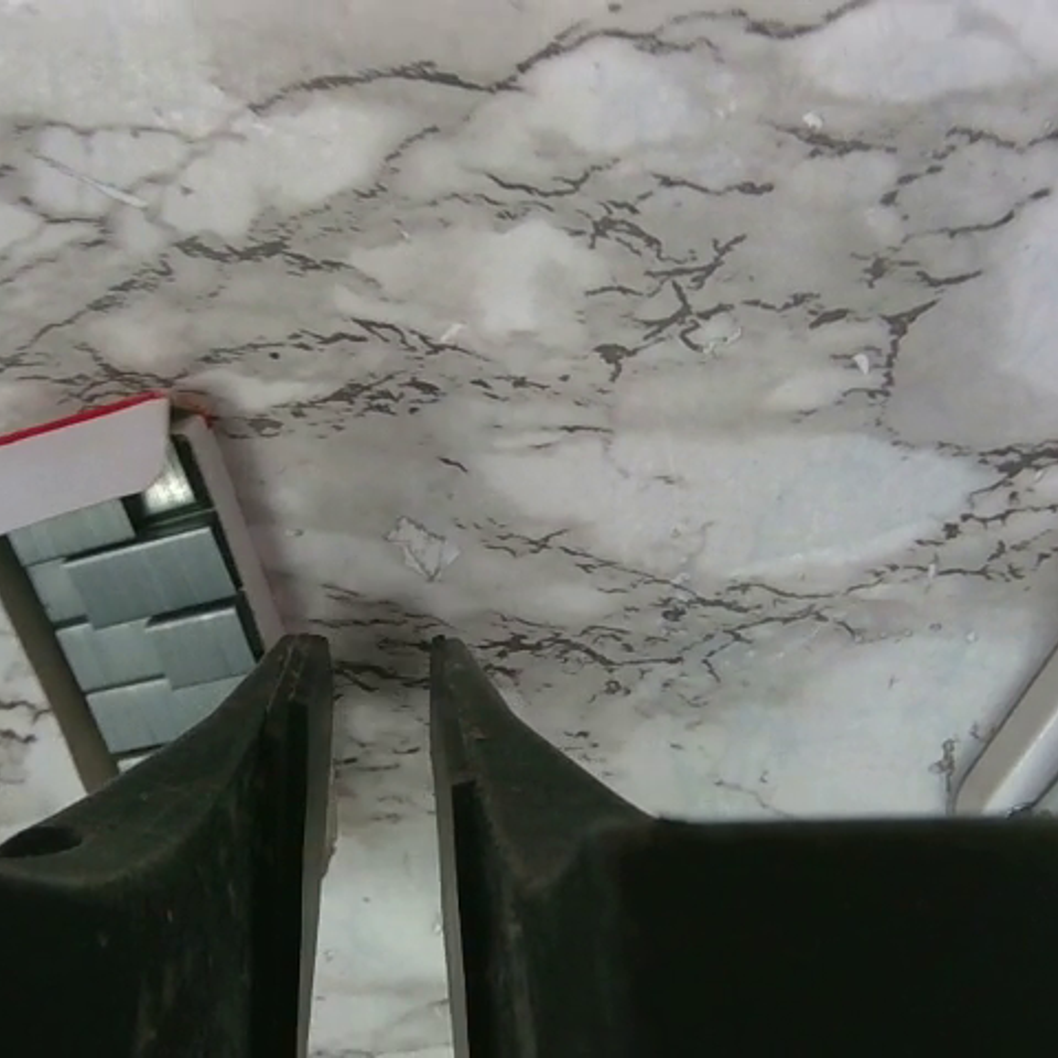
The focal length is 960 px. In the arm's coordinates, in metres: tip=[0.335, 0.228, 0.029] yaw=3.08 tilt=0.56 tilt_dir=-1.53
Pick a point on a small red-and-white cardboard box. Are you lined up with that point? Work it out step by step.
Small red-and-white cardboard box: at (84, 461)
Going straight down, the gripper lands at: (385, 621)
Gap right in the picture ≈ -0.042 m
Gap up in the picture ≈ 0.031 m
Picture right, in the arm's axes = (cos(yaw), sin(yaw)) = (cos(3.08), sin(3.08)) = (-0.998, 0.062)
Picture up, in the arm's axes = (-sin(yaw), cos(yaw)) = (-0.062, -0.998)
Move = gap right · picture right + gap up · picture up = -0.042 · (-0.998, 0.062) + 0.031 · (-0.062, -0.998) = (0.040, -0.034) m
New position = tip + move = (0.335, 0.228) + (0.040, -0.034) = (0.375, 0.194) m
Distance to move = √(0.040² + (-0.034)²) = 0.052 m
Lined up (within 0.02 m)? 0.052 ≥ 0.02, so no
